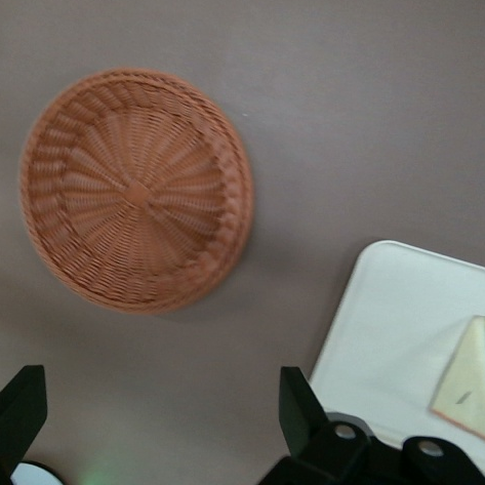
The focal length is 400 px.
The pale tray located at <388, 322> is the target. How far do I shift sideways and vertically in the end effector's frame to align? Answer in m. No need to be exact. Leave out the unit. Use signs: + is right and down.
0.26, 0.10
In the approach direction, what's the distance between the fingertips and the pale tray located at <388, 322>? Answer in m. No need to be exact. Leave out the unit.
0.33
